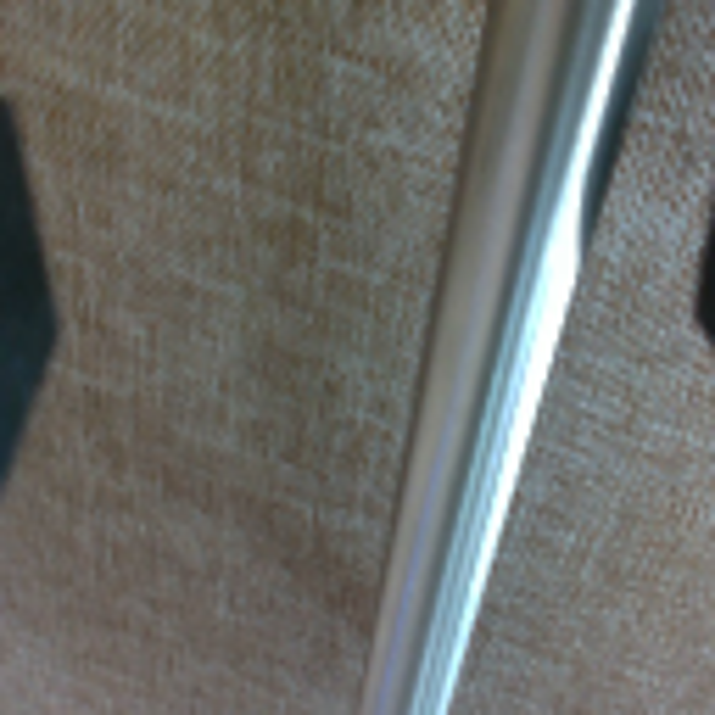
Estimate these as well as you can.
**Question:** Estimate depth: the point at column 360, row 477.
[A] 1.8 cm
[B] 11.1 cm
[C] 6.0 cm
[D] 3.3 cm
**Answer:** B

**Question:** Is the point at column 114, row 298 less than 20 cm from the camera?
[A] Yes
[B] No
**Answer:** A

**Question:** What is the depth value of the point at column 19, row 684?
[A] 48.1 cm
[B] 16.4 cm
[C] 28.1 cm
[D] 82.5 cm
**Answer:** B

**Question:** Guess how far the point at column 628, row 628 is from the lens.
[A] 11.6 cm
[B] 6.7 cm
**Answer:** A

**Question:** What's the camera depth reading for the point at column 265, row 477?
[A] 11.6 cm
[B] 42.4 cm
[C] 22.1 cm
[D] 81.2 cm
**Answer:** A

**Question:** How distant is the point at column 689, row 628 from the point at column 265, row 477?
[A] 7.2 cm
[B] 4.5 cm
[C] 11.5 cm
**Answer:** A

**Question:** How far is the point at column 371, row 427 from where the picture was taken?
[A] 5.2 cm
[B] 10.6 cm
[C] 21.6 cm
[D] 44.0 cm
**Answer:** B

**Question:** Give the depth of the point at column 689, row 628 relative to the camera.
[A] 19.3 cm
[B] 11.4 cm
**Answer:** B

